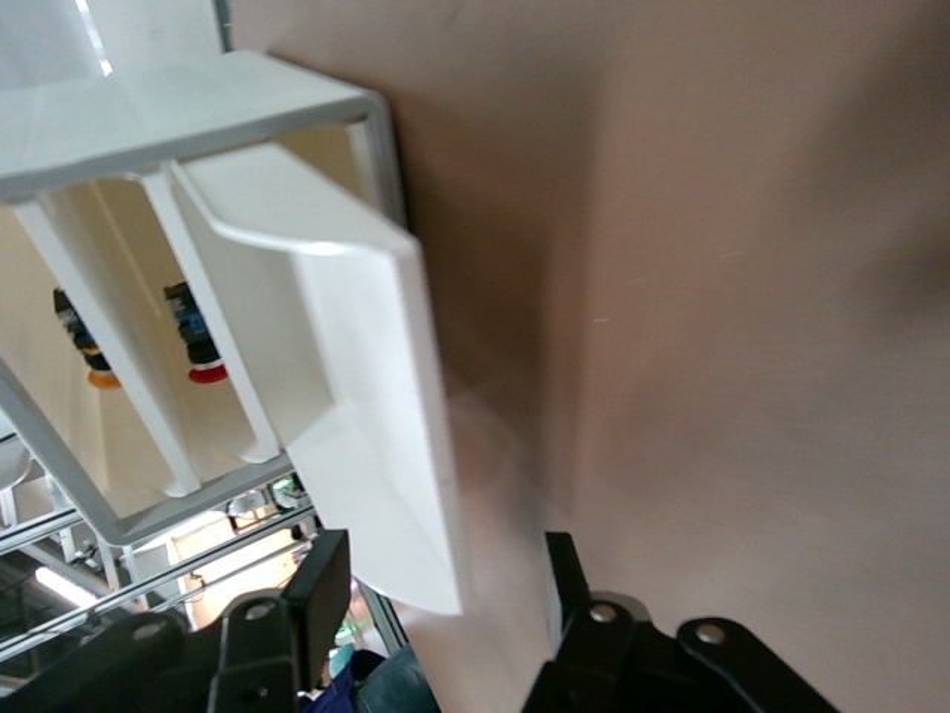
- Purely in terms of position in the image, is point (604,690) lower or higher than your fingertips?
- lower
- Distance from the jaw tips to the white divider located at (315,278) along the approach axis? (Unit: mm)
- ~252 millimetres
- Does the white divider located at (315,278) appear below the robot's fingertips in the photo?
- no
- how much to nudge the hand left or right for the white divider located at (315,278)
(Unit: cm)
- 10.6 centimetres to the left
